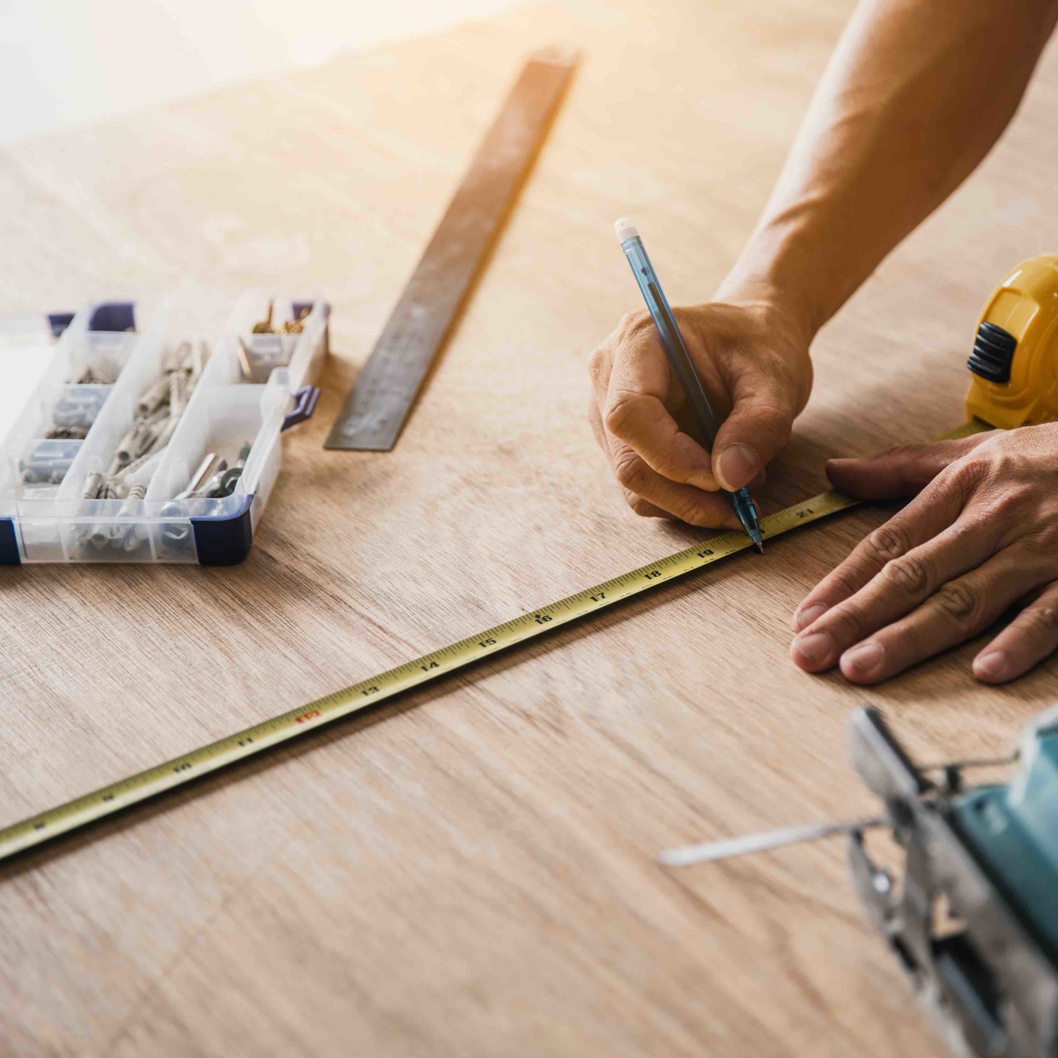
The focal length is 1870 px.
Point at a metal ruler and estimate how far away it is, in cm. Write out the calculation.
Location: (451, 262)
Edges: (353, 450), (559, 53)
Apparent span = √((559 − 353)² + (450 − 53)²) = 447 px
Actual span ≈ 22.4 cm
Distance = focal length × actual span / apparent span = 1870 × 22.4 / 447 = 93.7 cm
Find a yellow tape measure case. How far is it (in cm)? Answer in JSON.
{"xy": [1048, 343], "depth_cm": 77.1}
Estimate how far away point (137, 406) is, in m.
0.791
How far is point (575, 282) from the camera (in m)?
0.924
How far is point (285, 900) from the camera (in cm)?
60.1
